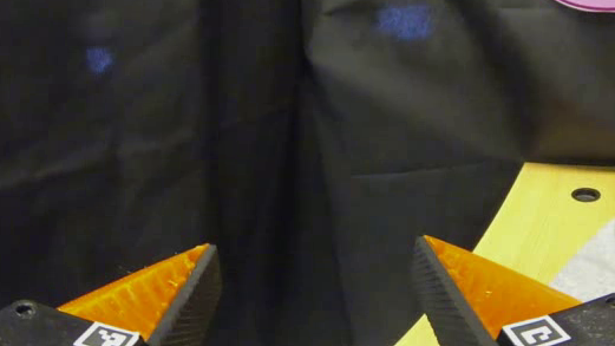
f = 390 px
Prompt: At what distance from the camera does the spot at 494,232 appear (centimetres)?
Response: 50.7 cm.

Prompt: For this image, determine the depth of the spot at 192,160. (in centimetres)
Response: 44.2 cm.

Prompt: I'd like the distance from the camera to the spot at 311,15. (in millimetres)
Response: 637 mm.

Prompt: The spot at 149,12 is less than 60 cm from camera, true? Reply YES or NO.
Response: YES.

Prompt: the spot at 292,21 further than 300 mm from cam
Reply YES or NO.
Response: YES.

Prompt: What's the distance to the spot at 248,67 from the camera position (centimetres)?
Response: 50.6 cm.

